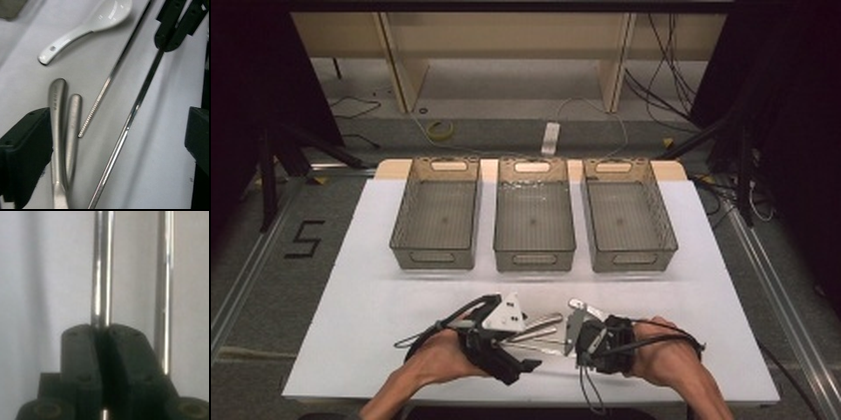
I want to know how far the spot at pixel (36, 260) is from the metal chopstick at (102, 232). Give it in metres. A rough figure will do.
About 0.03 meters, straight-line.
I want to know how far the spot at pixel (205, 214) is from the spot at pixel (195, 320). Give it in metres. A rough figure will do.
About 0.05 meters, straight-line.
I want to know how far the spot at pixel (199, 409) is from the spot at pixel (33, 242). Give it in metres. A rough figure will do.
About 0.10 meters, straight-line.
I want to know how far the spot at pixel (51, 236) is from the spot at pixel (195, 239). Give it in metres. A rough figure will do.
About 0.06 meters, straight-line.
